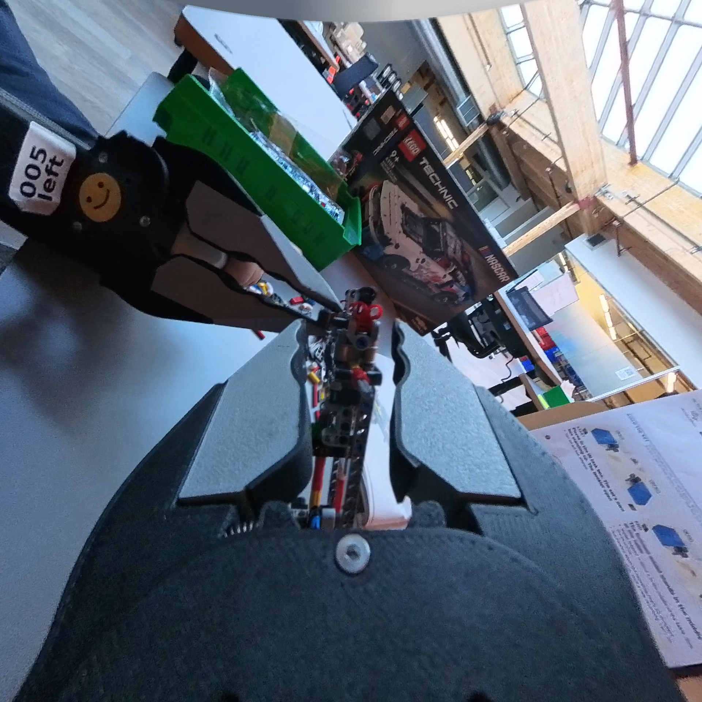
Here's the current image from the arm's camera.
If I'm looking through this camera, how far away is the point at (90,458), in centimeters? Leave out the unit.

18.8

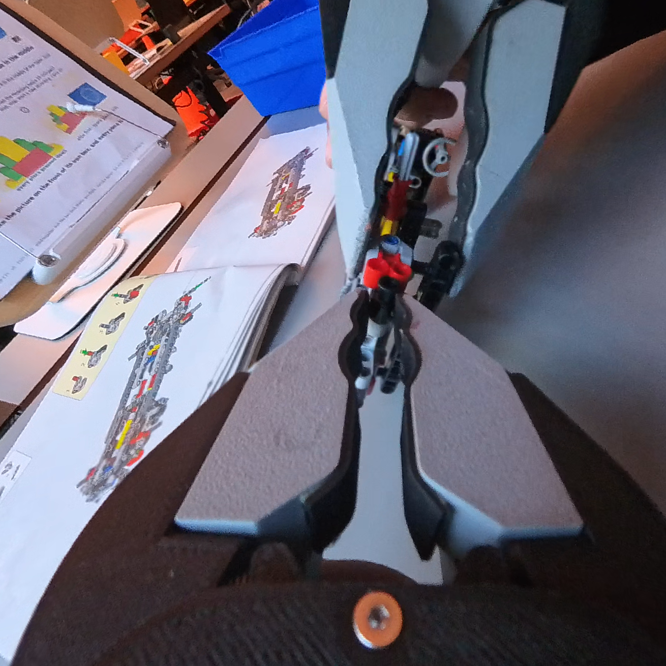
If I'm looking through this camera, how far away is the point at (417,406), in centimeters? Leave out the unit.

8.4

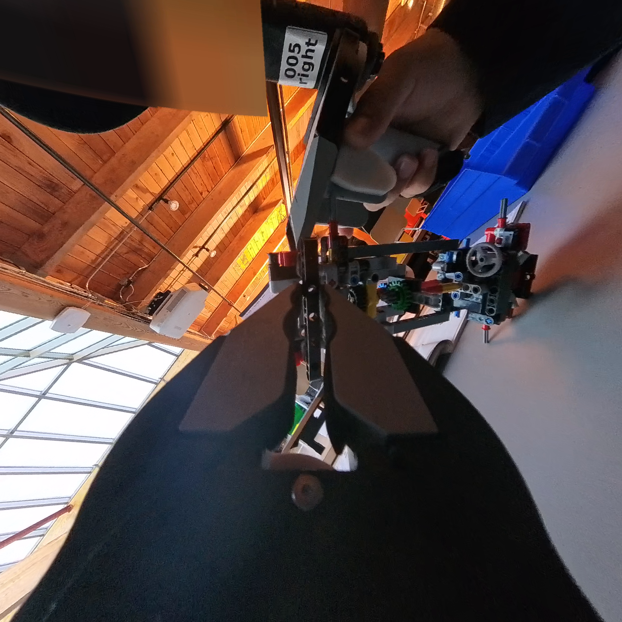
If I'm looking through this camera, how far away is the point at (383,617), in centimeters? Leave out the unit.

3.7

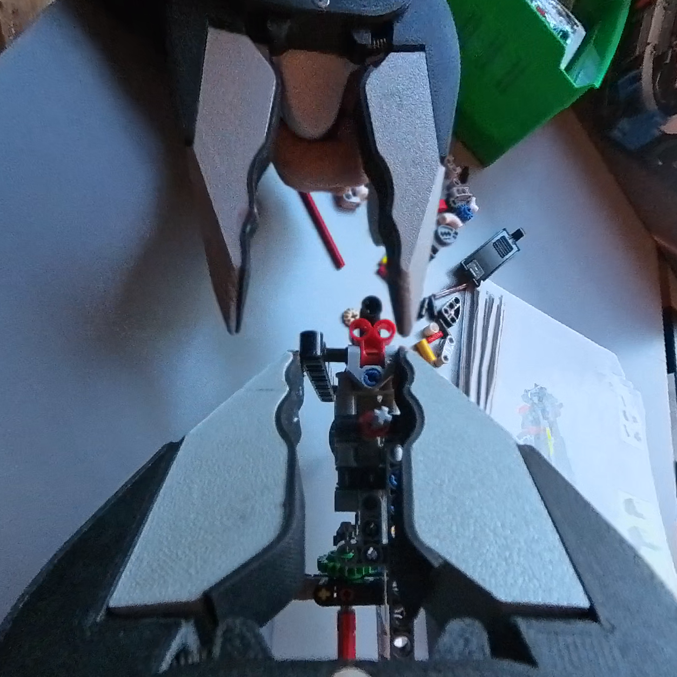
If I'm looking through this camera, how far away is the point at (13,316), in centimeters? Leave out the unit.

19.7

